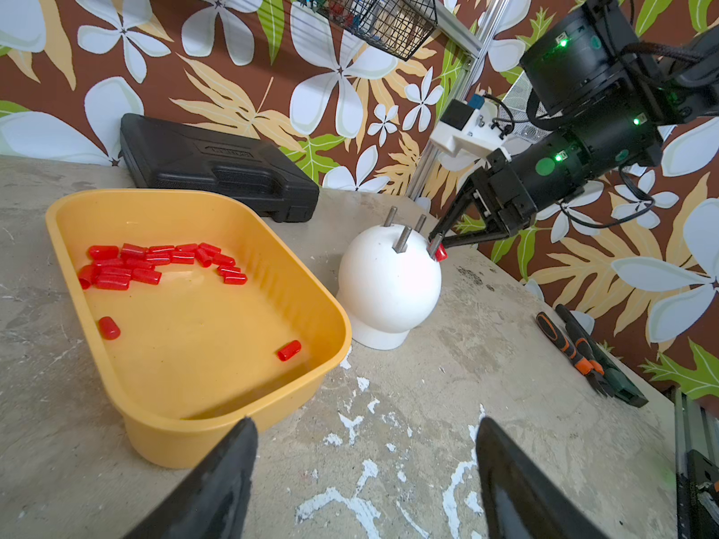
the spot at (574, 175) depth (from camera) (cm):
26
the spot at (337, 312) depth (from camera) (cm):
27
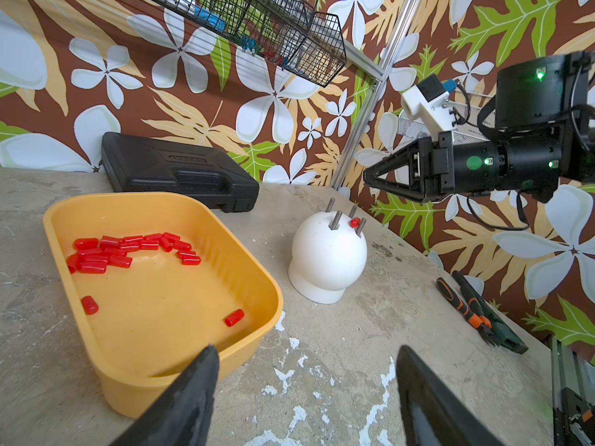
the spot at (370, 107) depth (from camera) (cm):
86
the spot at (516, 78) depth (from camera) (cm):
24
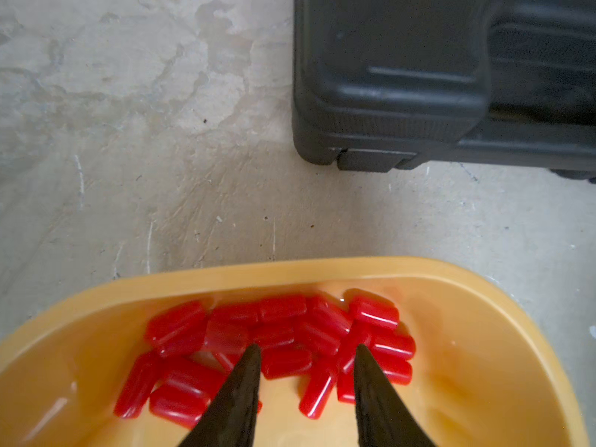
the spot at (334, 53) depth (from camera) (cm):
8
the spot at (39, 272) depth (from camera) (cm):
13
